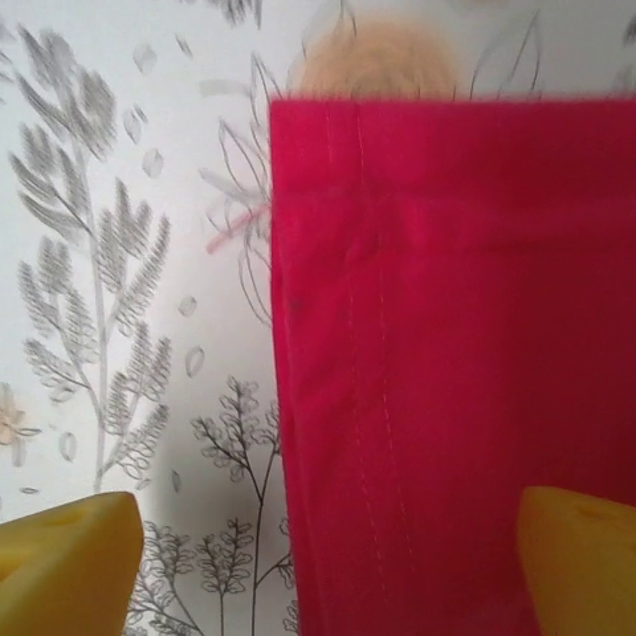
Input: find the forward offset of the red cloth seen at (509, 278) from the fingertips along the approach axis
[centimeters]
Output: Around 3.8 centimeters forward.
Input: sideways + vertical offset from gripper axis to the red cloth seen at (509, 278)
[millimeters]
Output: Shift 41 millimeters right and 31 millimeters up.
